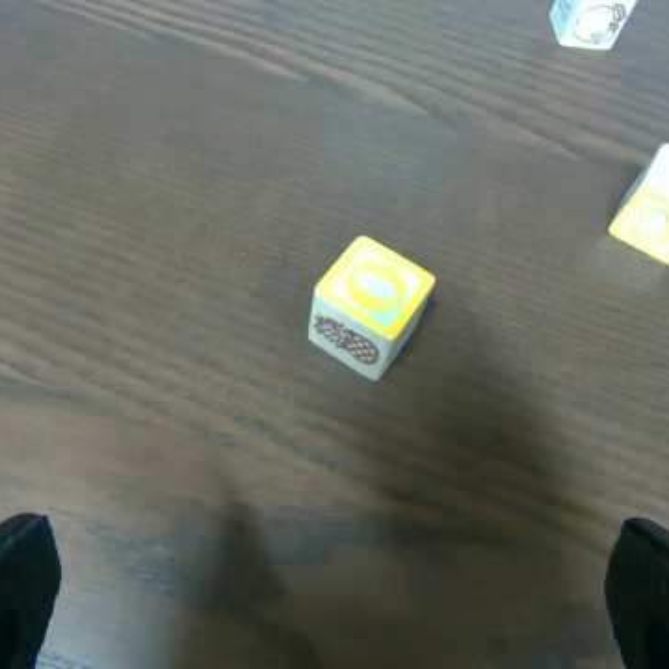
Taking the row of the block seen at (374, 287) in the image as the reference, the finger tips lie below it.
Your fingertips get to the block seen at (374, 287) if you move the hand 0.02 m to the right, 0.00 m up and 0.11 m forward.
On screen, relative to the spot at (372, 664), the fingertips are higher.
